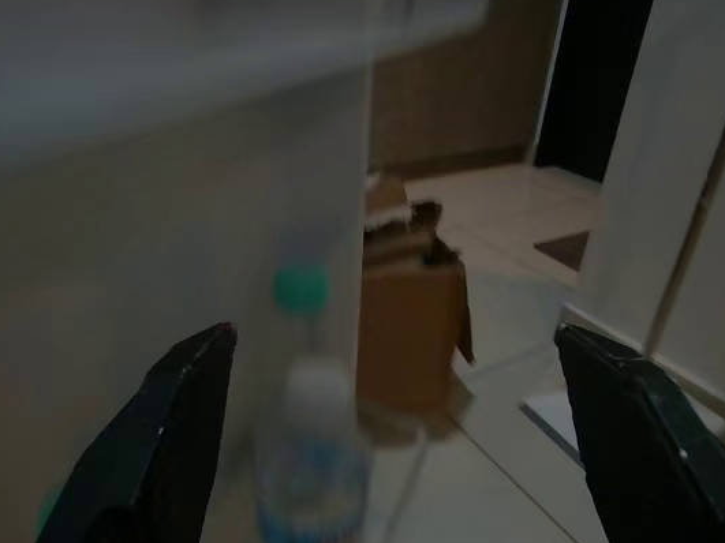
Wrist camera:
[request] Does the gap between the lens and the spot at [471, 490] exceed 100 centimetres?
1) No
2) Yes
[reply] 1)
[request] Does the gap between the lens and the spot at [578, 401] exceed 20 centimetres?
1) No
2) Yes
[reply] 1)
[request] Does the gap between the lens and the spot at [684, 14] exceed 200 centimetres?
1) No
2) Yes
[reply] 1)
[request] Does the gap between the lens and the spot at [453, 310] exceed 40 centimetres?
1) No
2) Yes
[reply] 2)
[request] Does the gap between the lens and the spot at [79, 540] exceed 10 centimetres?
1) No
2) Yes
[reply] 1)
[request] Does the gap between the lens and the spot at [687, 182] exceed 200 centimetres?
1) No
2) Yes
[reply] 1)
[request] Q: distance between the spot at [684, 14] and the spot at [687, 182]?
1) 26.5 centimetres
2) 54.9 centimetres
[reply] 1)
